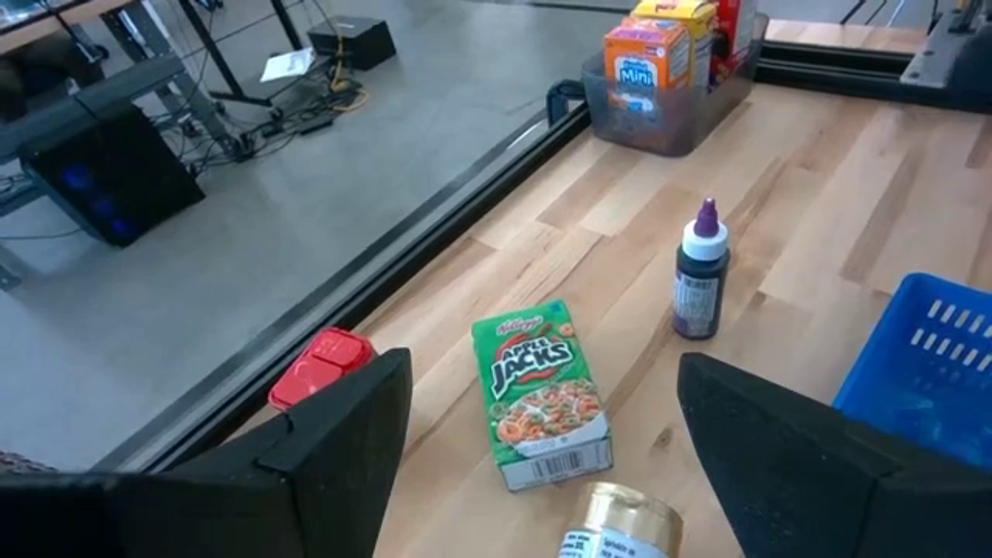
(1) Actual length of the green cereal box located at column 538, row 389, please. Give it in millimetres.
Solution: roughly 124 millimetres
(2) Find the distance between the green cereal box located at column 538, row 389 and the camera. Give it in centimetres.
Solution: roughly 33.1 centimetres
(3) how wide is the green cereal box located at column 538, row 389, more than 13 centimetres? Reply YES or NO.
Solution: NO
